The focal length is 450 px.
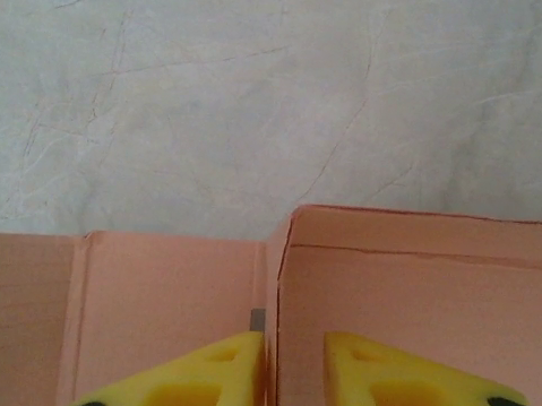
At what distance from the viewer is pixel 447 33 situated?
6.36 inches

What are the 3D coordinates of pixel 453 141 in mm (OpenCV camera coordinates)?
(63, -21, 151)

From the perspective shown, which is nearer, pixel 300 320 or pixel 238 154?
pixel 300 320

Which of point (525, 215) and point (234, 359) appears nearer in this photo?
point (234, 359)

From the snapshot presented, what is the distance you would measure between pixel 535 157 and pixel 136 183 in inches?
5.37

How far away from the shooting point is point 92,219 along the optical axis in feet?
0.456

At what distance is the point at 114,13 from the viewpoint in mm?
156

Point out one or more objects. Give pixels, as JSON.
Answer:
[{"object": "upright card wall", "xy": [272, 276]}]

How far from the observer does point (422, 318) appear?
0.412ft

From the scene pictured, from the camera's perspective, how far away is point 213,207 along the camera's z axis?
0.142 m

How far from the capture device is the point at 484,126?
153mm

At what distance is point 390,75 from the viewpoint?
156 mm

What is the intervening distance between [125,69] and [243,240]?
72mm

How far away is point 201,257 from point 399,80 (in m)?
0.092

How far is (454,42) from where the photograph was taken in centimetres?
16.1

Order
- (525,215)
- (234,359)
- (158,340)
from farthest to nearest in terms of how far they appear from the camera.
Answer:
(525,215) > (158,340) > (234,359)

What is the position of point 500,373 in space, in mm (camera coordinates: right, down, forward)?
(65, 49, 124)
